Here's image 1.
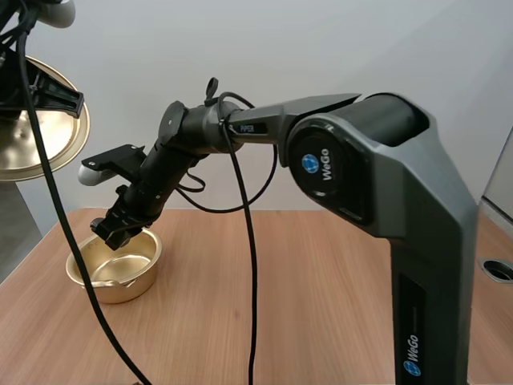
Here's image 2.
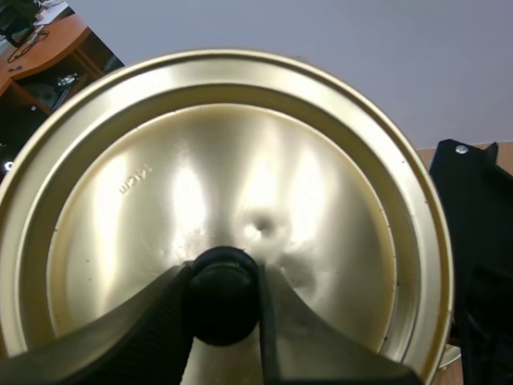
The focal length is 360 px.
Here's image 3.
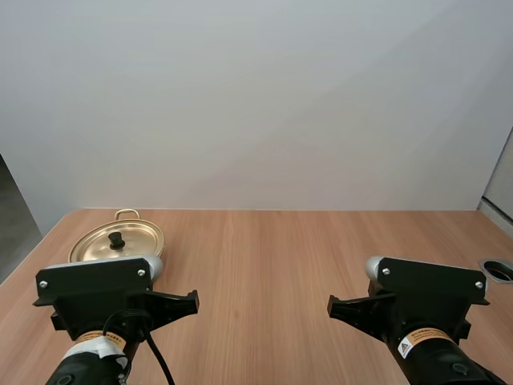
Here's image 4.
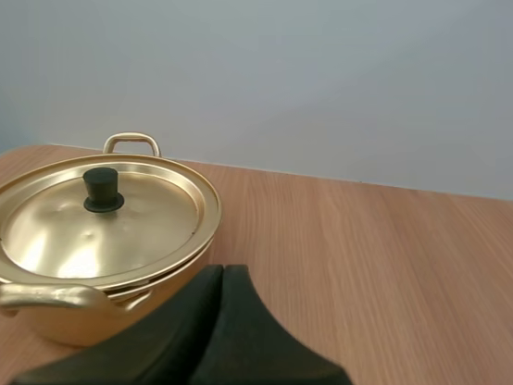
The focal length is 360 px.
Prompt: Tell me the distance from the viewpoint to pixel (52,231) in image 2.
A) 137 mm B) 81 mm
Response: A

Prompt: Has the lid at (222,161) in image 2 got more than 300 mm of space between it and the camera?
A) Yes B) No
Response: B

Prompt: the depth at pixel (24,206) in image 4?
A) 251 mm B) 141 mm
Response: A

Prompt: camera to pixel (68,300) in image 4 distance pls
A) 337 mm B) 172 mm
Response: B

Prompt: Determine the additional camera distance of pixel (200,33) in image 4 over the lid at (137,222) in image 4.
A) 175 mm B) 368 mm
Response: A

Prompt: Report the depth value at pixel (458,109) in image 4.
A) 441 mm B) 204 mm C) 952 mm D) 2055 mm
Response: A

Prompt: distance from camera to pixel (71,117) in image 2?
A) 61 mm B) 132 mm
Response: B

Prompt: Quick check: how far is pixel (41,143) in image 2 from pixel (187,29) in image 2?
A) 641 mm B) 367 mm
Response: B

